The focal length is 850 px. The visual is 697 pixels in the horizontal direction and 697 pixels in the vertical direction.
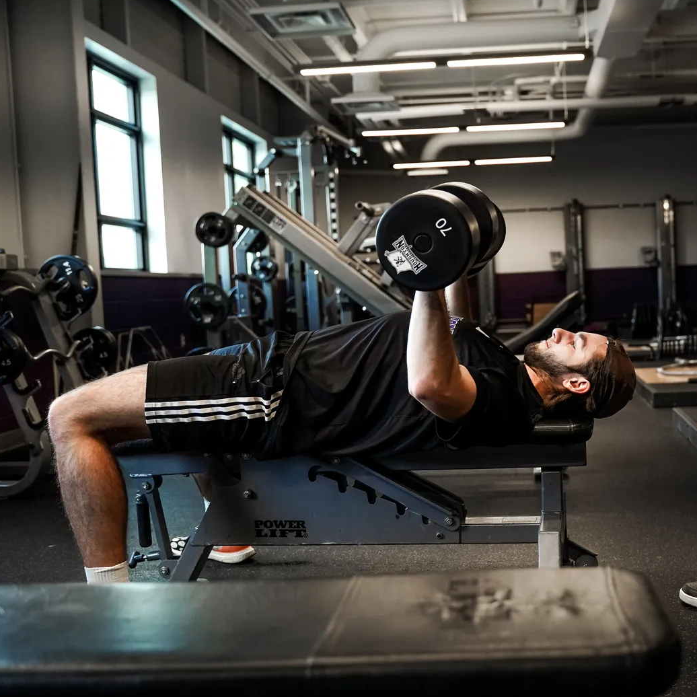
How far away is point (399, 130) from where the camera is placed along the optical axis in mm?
8016

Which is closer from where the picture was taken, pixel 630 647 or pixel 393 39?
pixel 630 647

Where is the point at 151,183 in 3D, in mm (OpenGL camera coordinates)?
(-1594, 1333, -6816)

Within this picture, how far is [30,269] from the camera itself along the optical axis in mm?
4249

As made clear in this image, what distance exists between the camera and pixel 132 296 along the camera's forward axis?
6256 mm

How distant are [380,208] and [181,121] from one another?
223 cm

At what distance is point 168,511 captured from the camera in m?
3.16

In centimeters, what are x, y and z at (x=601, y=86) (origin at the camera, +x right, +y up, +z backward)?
(251, 260, -835)

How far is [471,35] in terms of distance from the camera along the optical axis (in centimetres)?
671

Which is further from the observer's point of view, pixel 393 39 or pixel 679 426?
pixel 393 39

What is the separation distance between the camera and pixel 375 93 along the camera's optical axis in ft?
27.3

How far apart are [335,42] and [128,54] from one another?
6.74 feet

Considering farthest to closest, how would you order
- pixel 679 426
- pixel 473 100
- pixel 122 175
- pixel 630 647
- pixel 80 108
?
1. pixel 473 100
2. pixel 122 175
3. pixel 80 108
4. pixel 679 426
5. pixel 630 647

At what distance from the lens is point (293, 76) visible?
9588 mm

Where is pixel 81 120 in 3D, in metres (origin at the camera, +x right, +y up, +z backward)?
(-1.64, 1.40, -5.19)

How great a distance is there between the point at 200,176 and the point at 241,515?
6168 mm

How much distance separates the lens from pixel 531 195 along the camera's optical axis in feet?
38.7

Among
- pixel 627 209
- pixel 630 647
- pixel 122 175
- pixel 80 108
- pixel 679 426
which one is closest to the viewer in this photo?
pixel 630 647

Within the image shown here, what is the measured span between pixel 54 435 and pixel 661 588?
1495 millimetres

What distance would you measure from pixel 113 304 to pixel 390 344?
444 cm

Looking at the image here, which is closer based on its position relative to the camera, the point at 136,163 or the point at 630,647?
the point at 630,647

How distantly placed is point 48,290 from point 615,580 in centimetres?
357

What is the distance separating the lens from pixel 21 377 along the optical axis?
3815 millimetres
